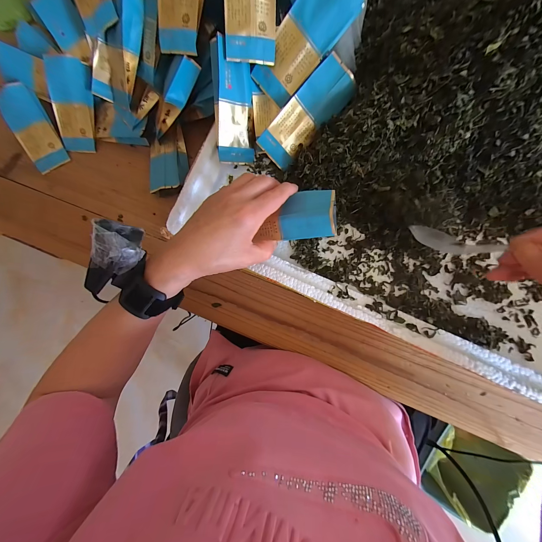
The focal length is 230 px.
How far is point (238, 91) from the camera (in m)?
0.288
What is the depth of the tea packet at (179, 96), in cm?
31.7
